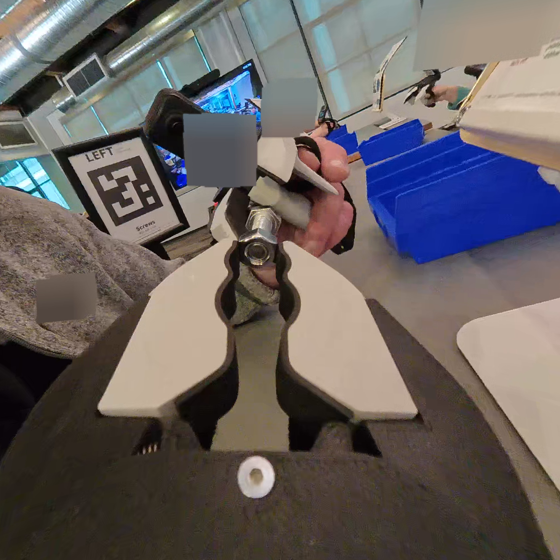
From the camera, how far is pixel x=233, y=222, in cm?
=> 17.4
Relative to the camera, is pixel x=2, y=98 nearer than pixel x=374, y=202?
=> No
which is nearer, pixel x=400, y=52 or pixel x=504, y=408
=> pixel x=504, y=408
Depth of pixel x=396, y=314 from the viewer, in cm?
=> 34.5
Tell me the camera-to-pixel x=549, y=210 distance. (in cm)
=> 35.7
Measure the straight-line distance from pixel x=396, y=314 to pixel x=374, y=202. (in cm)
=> 25.4
